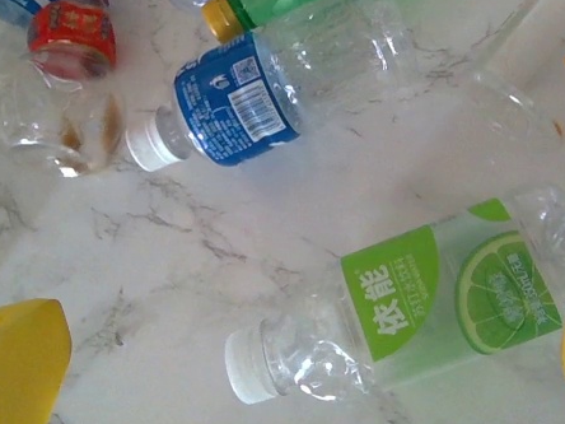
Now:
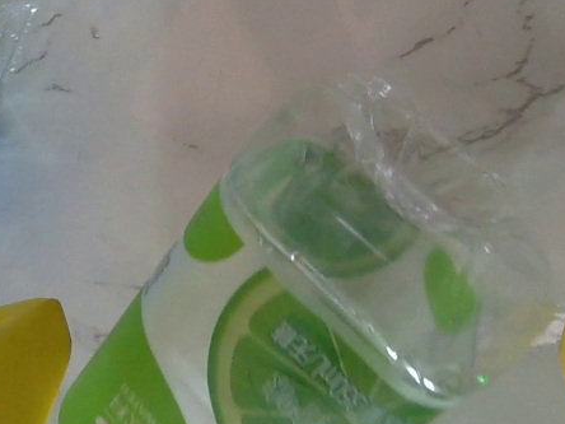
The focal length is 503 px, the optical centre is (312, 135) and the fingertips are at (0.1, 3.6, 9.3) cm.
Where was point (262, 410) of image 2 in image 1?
[484, 286]
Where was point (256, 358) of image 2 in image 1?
[493, 263]
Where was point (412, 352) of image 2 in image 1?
out of view
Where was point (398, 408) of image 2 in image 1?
[548, 306]
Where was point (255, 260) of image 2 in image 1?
[513, 226]
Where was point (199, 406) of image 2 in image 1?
[449, 276]
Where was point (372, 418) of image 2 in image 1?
[535, 306]
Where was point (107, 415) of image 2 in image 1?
[389, 265]
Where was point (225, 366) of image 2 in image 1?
[474, 263]
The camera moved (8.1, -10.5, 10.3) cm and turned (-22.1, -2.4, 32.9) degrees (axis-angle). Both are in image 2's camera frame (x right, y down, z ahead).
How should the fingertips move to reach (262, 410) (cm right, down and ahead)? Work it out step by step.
Same point in image 1: (484, 286)
Lens distortion: small
Without the rotation = (484, 286) rotated by (22.1, 2.4, -32.9) degrees = (507, -26)
Disparity in y = -26 - 410 = -436 px
Pixels from centre = -26 - 135 = -161 px
Depth = (focal length · move down - pixels from centre · move ahead) / disparity = (503 · (-10.5) - (-161) · 10.3) / (-436) = (-5281.5 - (-1658.3)) / (-436) = -3623.2 / (-436) = 8.3 cm
Right of the camera = (x - centre x) · depth / focal length = (262 - 312) · 8.3 / 503 = -0.8 cm
Down from the camera = (y - centre y) · depth / focal length = (410 - 135) · 8.3 / 503 = 4.5 cm
From the fingertips = (right, down, depth) - fingertips = (-0.8, 4.5, 8.3) - (0.1, 3.6, 9.3) = (-0.9, 0.9, -1.0) cm
Between the fingers? yes
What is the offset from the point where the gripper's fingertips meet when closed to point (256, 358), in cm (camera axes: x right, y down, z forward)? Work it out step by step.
Same point in image 1: (493, 263)
Lens distortion: small
Without the rotation = (493, 263) rotated by (22.1, 2.4, -32.9) degrees = (506, -52)
Disparity in y = -52 - 358 = -410 px
Pixels from centre = -52 - 135 = -187 px
Depth = (focal length · move down - pixels from centre · move ahead) / disparity = (503 · (-10.5) - (-187) · 10.3) / (-410) = (-5281.5 - (-1926.1)) / (-410) = -3355.4 / (-410) = 8.2 cm
Right of the camera = (x - centre x) · depth / focal length = (256 - 312) · 8.2 / 503 = -0.9 cm
Down from the camera = (y - centre y) · depth / focal length = (358 - 135) · 8.2 / 503 = 3.6 cm
From the fingertips = (right, down, depth) - fingertips = (-0.9, 3.6, 8.2) - (0.1, 3.6, 9.3) = (-1.0, 0.0, -1.1) cm
Between the fingers? yes
